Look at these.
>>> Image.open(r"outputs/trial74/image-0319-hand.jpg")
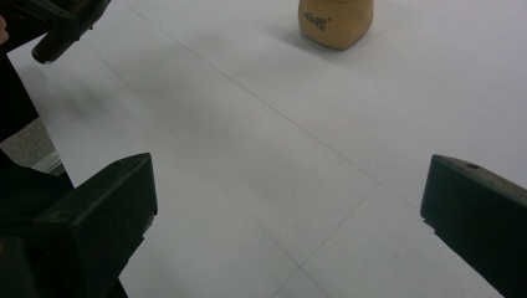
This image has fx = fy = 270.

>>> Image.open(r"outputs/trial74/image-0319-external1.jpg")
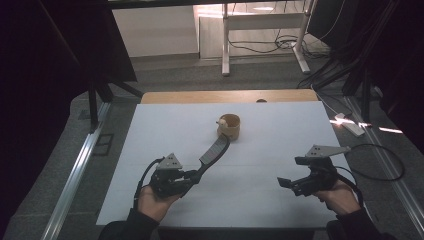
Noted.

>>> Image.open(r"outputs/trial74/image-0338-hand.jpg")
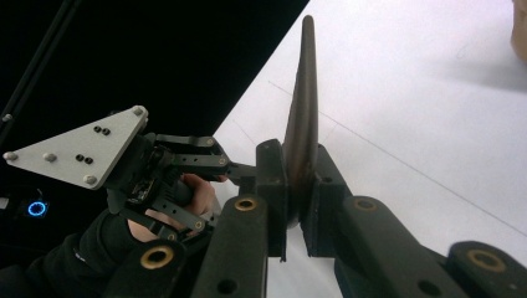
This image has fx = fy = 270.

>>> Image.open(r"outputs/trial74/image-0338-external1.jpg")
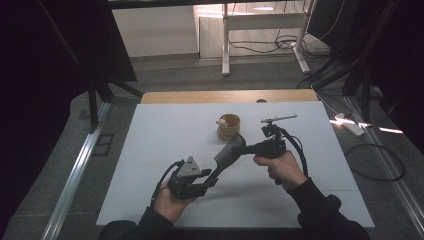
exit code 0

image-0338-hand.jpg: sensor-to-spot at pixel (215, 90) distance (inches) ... 43.9
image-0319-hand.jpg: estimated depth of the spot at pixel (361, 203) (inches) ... 8.3
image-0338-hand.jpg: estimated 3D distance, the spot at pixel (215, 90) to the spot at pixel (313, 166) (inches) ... 42.5
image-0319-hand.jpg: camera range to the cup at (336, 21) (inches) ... 11.0
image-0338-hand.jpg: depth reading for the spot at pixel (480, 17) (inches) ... 9.5
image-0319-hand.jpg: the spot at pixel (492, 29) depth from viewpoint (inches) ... 11.2
